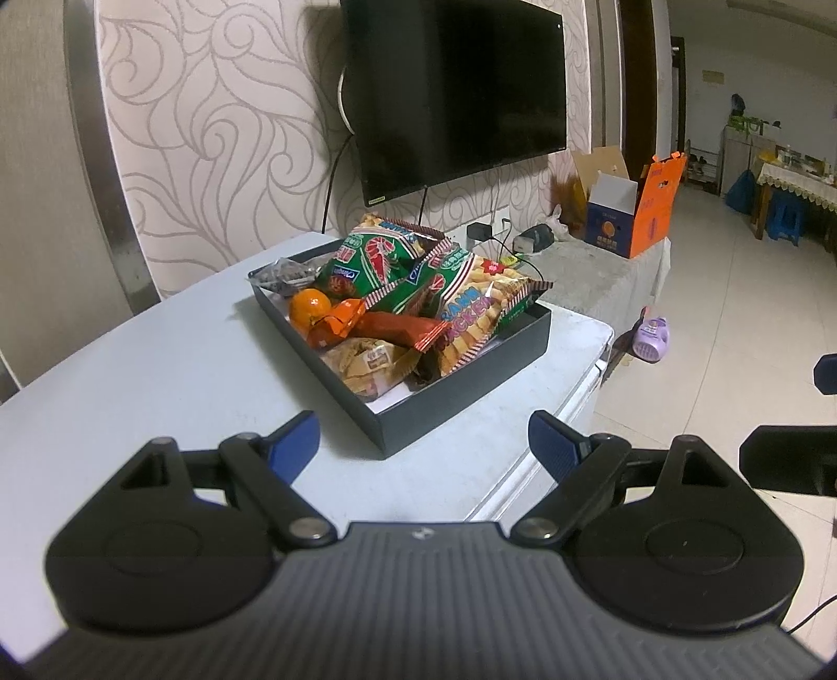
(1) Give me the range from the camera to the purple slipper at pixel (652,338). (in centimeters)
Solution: Roughly 151.9cm from the viewpoint.
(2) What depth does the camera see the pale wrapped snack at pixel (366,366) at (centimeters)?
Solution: 28.1cm or so.
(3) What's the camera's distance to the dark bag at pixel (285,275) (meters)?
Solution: Somewhere near 0.375m.
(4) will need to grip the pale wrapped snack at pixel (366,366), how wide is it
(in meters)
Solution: Somewhere near 0.045m.
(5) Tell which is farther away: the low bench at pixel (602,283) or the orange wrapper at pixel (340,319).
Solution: The more distant is the low bench.
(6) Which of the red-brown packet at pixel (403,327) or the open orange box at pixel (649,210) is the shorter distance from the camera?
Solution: The red-brown packet, it seems.
